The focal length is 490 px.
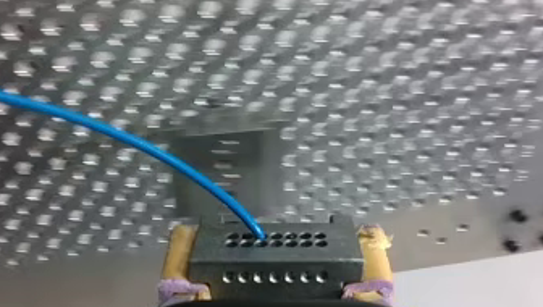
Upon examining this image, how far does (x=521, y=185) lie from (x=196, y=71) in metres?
0.254

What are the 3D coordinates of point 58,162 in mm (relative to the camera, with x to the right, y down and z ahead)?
(-131, 6, 301)

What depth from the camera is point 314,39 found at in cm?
28.8

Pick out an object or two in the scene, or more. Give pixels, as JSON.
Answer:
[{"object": "cable", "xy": [89, 125]}, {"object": "connector", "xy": [275, 265]}]

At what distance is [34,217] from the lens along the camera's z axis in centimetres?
31.2

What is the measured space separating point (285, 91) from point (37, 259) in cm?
20.2

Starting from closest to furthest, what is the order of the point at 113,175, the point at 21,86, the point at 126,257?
the point at 21,86 → the point at 113,175 → the point at 126,257

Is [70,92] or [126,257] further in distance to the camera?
[126,257]

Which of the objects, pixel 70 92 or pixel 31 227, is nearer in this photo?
pixel 70 92

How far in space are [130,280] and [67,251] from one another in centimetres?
4.8

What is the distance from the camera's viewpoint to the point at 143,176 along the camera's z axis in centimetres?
30.7

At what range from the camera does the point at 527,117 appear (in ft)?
1.104

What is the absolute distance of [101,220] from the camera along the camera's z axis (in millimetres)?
319

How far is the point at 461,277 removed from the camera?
1.381 feet

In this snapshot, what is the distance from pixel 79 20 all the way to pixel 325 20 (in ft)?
0.443

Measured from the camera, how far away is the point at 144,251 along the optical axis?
0.336 meters

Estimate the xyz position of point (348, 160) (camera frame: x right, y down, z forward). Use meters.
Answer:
(0.053, 0.005, 0.333)

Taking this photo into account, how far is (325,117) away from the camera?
0.314m
